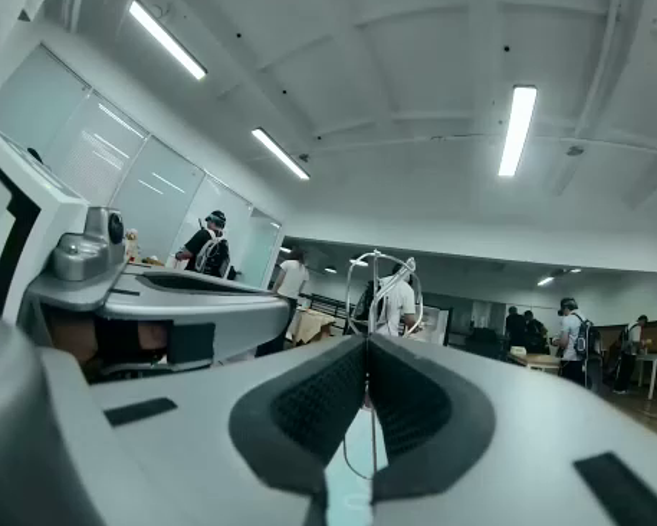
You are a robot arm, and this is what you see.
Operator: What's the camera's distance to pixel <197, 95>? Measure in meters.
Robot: 2.788
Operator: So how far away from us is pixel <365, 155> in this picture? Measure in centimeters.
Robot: 366.8
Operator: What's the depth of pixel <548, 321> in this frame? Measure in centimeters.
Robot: 336.9
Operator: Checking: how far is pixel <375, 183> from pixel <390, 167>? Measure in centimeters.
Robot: 43.5
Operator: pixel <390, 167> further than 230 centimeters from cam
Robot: Yes
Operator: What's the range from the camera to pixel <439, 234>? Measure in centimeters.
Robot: 331.5
